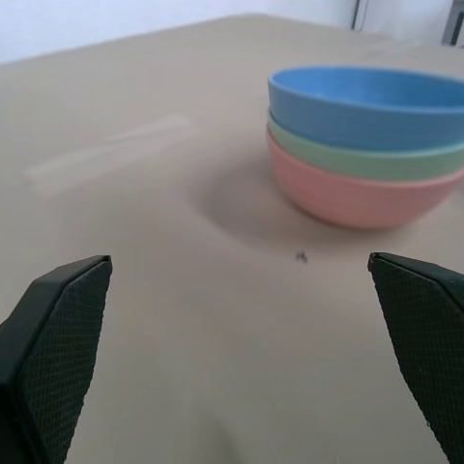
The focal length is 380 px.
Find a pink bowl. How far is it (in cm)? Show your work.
Location: (351, 202)
Edges: (275, 175), (448, 194)
Size in pixels = √((448 - 275)² + (194 - 175)²) = 174 px
True size ≈ 10.5 cm
Distance = focal length · true size / size in pixels = 380 · 10.5 / 174 = 22.9 cm
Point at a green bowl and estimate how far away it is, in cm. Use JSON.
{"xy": [441, 161], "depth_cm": 20.6}
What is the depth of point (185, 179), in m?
0.312
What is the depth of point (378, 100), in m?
0.291
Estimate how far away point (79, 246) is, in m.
0.249
